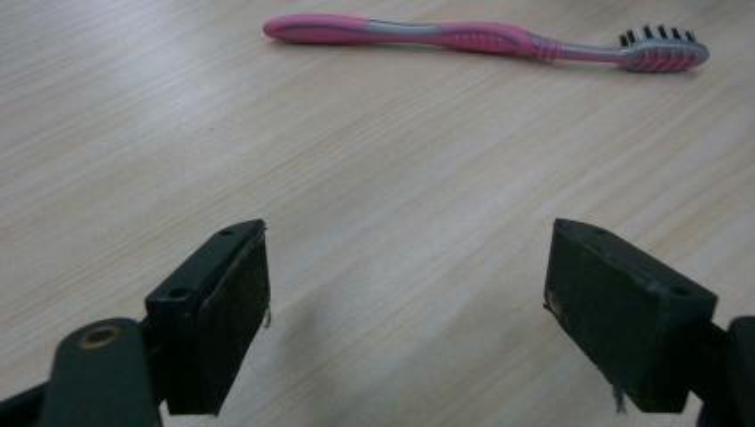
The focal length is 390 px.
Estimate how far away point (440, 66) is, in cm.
17.1
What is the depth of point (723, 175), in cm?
13.0
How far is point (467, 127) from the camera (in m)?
0.152
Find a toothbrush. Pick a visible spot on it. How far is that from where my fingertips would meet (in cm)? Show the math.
Where the fingertips would meet: at (410, 239), depth ~ 11.4 cm
Toothbrush: at (661, 48), depth ~ 15.1 cm
Ahead = object depth - fingertip depth = 15.1 - 11.4 = 3.7 cm
Right of the fingertips ~ 10.2 cm
Down from the fingertips ~ -7.3 cm
Distance = sqrt(ahead**2 + right**2 + down**2) = sqrt(3.7**2 + 10.2**2 + (-7.3)**2) = 13.1 cm
